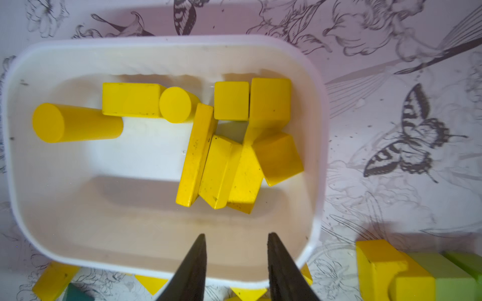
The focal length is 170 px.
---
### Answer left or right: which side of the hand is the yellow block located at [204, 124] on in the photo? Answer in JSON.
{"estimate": "left"}

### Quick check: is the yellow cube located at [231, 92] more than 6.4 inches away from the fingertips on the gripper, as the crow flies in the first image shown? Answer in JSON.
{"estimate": false}

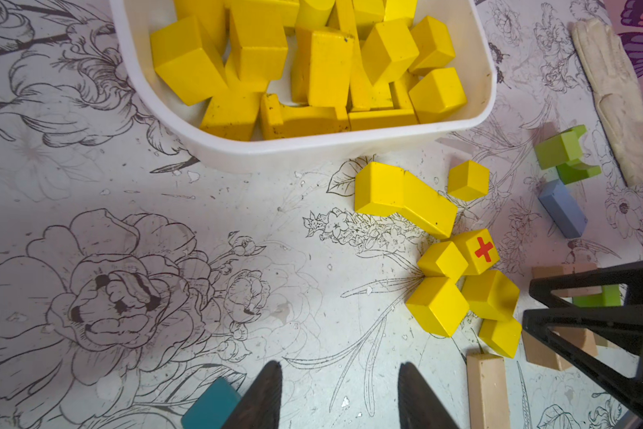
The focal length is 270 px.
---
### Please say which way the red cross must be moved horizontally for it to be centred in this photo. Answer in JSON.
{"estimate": "left"}

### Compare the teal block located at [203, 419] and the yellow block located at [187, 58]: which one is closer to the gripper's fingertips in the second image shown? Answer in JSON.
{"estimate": "teal block"}

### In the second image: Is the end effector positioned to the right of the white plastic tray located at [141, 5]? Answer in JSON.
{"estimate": true}

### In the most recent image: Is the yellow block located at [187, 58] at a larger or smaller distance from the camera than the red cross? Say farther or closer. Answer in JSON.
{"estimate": "closer"}

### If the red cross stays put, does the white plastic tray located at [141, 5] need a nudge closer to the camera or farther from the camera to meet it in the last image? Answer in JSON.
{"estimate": "farther"}

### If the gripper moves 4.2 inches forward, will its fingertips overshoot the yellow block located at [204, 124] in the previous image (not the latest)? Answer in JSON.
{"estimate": true}

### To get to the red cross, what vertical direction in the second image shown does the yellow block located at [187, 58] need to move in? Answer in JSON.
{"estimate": "down"}

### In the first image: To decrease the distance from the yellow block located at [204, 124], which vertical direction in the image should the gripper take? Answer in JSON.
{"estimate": "up"}

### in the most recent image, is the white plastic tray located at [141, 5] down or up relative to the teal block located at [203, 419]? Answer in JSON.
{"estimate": "up"}

